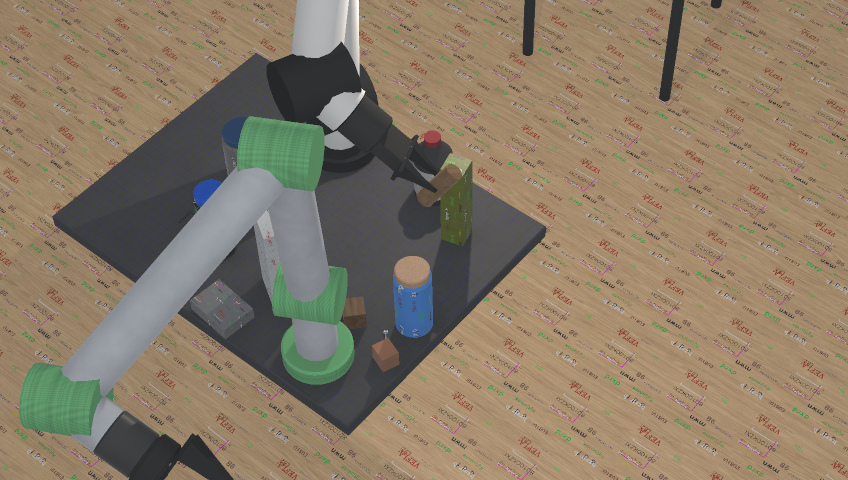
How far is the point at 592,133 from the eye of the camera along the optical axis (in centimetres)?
384.1

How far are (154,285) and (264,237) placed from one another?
16.35 inches

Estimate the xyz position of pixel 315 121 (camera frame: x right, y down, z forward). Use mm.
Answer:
(-192, -210, 2728)

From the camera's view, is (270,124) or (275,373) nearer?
(270,124)

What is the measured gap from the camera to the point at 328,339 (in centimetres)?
247.7

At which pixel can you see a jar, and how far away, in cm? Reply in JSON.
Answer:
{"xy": [413, 296], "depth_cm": 248.1}

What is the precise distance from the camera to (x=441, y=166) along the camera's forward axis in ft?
8.793

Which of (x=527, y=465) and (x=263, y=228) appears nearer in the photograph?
(x=263, y=228)

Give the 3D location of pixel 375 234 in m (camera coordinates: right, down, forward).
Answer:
(-0.086, -0.010, 2.719)

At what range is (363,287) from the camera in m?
2.646

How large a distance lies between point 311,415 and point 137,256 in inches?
30.48

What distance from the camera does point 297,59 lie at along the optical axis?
2.337 metres

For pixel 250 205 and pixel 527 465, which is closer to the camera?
pixel 250 205

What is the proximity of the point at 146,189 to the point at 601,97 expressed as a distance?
149.8cm

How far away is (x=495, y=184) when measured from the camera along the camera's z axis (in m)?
3.743

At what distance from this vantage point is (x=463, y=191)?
2586 mm

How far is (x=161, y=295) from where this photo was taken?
206.8 centimetres

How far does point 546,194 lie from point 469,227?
1.049 metres
